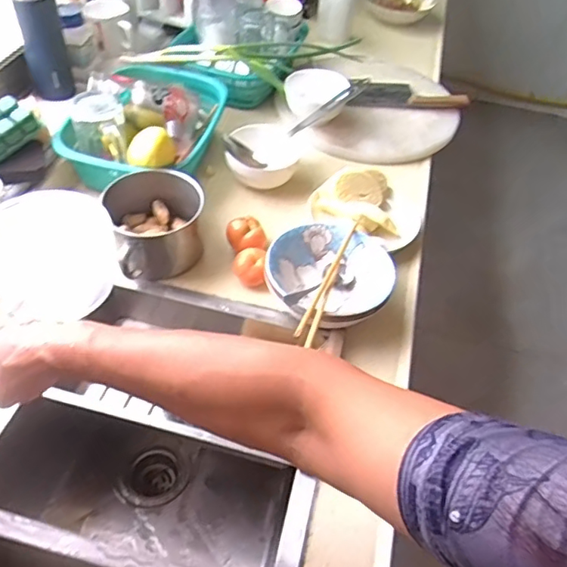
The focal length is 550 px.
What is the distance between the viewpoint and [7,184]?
0.81 meters

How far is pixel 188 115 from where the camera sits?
3.062 feet

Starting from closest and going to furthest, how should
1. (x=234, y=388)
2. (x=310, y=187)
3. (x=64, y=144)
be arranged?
(x=234, y=388) → (x=64, y=144) → (x=310, y=187)

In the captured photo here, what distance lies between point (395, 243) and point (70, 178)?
552mm

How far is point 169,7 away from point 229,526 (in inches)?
41.84

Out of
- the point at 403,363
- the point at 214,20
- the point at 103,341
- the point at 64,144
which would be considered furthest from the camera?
the point at 214,20

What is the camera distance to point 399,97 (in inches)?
47.77

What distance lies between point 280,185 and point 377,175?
167 mm

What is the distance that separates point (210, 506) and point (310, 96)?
74.3 centimetres

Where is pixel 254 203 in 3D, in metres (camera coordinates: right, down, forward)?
(-0.051, -0.140, 0.955)

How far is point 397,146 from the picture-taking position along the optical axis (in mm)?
1042

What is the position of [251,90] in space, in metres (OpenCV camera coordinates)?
(-0.065, -0.390, 1.101)

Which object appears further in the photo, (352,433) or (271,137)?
(271,137)

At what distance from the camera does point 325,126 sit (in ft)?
3.51

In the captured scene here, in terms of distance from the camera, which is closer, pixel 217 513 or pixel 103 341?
pixel 103 341

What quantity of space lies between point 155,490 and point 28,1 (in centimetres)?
79.9

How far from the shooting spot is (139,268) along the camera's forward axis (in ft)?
2.52

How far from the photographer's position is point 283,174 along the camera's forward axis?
91.8 centimetres

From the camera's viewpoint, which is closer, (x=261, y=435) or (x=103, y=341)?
(x=261, y=435)

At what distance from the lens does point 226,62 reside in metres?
1.09

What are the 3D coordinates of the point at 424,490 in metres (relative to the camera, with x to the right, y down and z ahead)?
(0.060, 0.089, 0.234)

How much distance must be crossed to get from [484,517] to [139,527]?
2.132ft

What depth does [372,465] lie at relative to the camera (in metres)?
0.27
